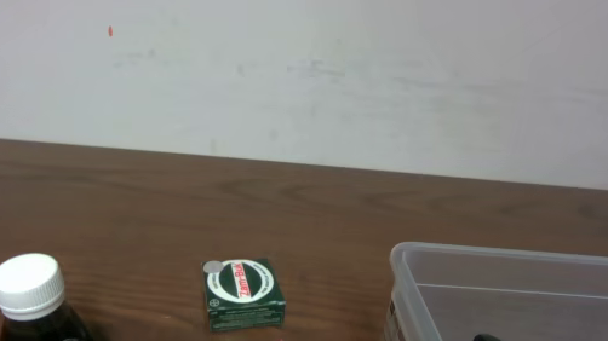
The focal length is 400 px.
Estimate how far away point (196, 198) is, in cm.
50.1
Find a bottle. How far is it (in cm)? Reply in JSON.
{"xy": [42, 322], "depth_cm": 20.1}
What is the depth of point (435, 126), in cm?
59.1
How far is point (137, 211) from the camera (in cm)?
46.6
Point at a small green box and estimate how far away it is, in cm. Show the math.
Position in the image: (245, 298)
Edge pixels: (204, 297), (279, 292)
Span in pixels = √((279 − 204)² + (297 − 292)²) = 75 px
Physical span ≈ 6.2 cm
Depth = focal length × physical span / span in pixels = 400 × 6.2 / 75 = 33.1 cm
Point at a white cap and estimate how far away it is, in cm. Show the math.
Position in the image: (27, 279)
Edge pixels: (18, 255), (38, 317)
Span in pixels = √((38 − 18)² + (317 − 255)²) = 65 px
Physical span ≈ 3.4 cm
Depth = focal length × physical span / span in pixels = 400 × 3.4 / 65 = 20.9 cm
